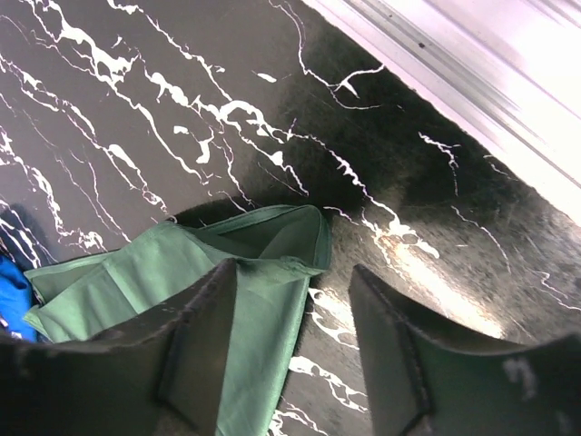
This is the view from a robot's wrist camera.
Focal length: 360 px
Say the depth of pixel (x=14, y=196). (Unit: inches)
14.0 in.
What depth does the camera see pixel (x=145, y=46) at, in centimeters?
19.8 cm.
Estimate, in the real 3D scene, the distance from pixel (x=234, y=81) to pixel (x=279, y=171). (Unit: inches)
2.0 in.
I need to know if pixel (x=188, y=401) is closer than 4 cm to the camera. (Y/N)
N.
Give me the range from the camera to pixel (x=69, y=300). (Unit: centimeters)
35.6 cm.
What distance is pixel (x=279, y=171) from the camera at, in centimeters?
18.7 cm.
